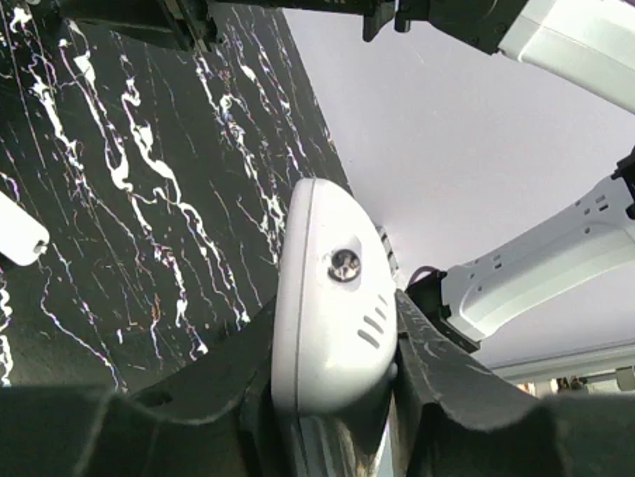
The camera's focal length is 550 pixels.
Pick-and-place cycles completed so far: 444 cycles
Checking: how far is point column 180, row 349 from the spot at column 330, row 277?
around 32.4 centimetres
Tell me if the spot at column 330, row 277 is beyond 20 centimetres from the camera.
no
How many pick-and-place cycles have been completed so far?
So far, 444 cycles have been completed.
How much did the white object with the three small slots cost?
The photo can't tell us.
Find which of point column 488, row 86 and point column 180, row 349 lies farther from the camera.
point column 488, row 86
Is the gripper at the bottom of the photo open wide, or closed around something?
It appears to be closed around a rounded white object.
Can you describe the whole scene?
A rounded white object with a shiny round metallic spot and three slots stands up between dark gripper parts. Behind it is a black surface with white marble-like veins, next to a pale, plain area. White and black robot arm parts reach in from the right and the top, and the end of another white object shows at the left edge.
